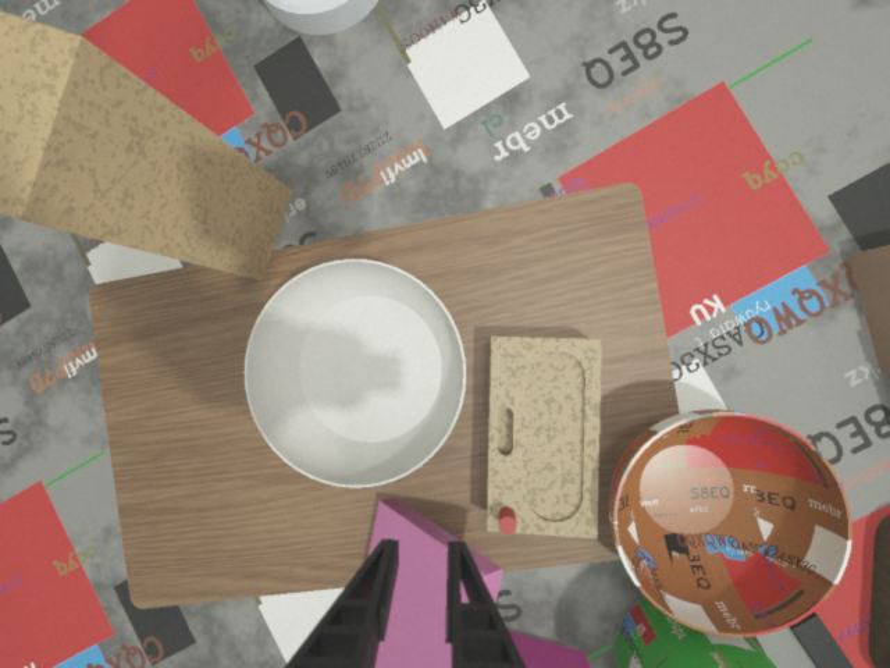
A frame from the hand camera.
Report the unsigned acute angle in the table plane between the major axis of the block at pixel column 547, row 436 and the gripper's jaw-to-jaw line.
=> 90 deg
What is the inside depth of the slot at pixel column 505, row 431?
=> 0.4 inches
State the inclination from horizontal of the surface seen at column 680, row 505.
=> 0 deg
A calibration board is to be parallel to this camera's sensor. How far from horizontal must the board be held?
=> 6 deg
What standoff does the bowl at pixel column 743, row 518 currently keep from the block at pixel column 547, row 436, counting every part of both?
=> 0.2 inches
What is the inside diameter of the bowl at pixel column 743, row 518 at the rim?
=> 4.1 inches
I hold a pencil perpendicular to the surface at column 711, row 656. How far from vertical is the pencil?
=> 90 deg
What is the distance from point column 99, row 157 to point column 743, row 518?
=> 13.8 inches
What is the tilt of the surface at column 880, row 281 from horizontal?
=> 90 deg
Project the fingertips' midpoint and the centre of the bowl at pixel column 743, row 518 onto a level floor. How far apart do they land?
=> 5.3 inches
